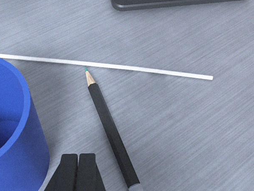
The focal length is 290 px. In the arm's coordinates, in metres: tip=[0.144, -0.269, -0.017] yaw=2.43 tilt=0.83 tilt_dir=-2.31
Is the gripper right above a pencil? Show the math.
Pencil: pixel (113, 135)
Spot straight below the gripper: (81, 188)
Error right in the picture ≈ 0.023 m
Error up in the picture ≈ 0.034 m
Picture right, in the arm's axes = (cos(yaw), sin(yaw)) = (cos(2.43), sin(2.43)) = (-0.757, 0.653)
Picture up, in the arm's axes = (-sin(yaw), cos(yaw)) = (-0.653, -0.757)
Move = error right * picture right + error up * picture up = 0.023 * (-0.757, 0.653) + 0.034 * (-0.653, -0.757) = (-0.040, -0.011) m
New position = tip + move = (0.144, -0.269) + (-0.040, -0.011) = (0.104, -0.280) m
Distance to move = sqrt((-0.040)^2 + (-0.011)^2) = 0.041 m
Lined up (within 0.02 m)? 0.041 >= 0.02, so no
